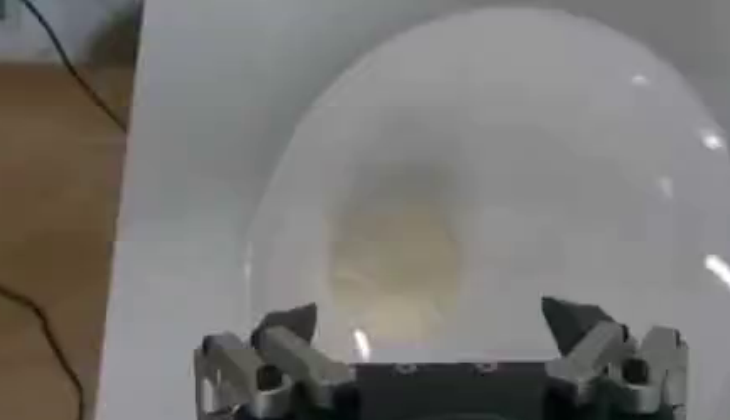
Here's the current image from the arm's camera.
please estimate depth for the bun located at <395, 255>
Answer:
12.8 in
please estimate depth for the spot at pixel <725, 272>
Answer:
13.1 in
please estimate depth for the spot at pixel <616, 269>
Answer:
13.3 in
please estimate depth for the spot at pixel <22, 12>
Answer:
30.2 in
